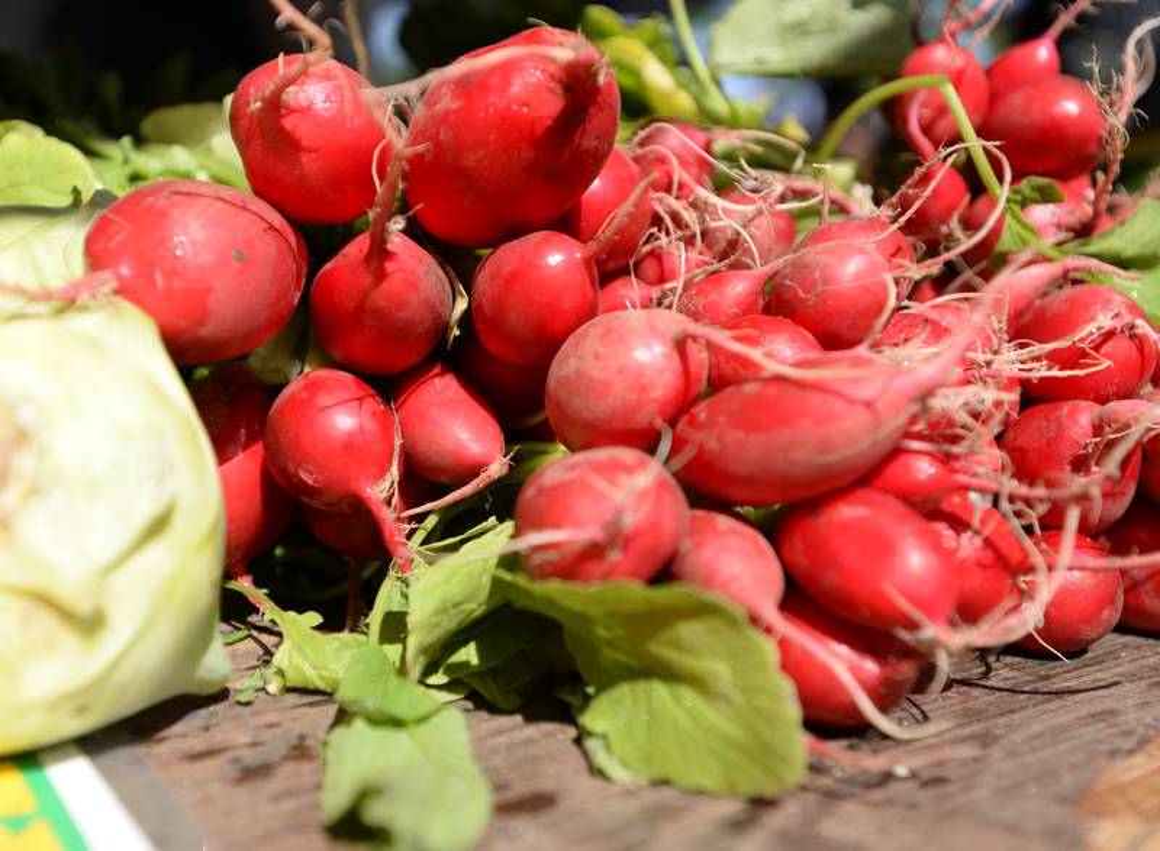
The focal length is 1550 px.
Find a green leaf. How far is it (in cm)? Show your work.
Position in the image: (676, 685)
Edge pixels: (499, 574), (801, 777)
Size in pixels = sqrt((801 - 499)^2 + (777 - 574)^2) = 364 px
Real size ≈ 6.6 cm
Depth = focal length * real size / size in pixels = 1550 * 6.6 / 364 = 28.1 cm
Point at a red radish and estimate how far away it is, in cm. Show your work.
Position in the image: (805, 428)
Edge pixels: (677, 471), (956, 367)
Size in pixels = sqrt((956 - 677)^2 + (471 - 367)^2) = 298 px
Real size ≈ 5.6 cm
Depth = focal length * real size / size in pixels = 1550 * 5.6 / 298 = 29.1 cm
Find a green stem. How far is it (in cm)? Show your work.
Position in the image: (904, 89)
Edge pixels: (844, 109), (978, 135)
Size in pixels = sqrt((978 - 844)^2 + (135 - 109)^2) = 136 px
Real size ≈ 3.5 cm
Depth = focal length * real size / size in pixels = 1550 * 3.5 / 136 = 39.9 cm
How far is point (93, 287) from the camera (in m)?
0.306
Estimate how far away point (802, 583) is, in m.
0.301
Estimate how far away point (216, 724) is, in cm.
31.5
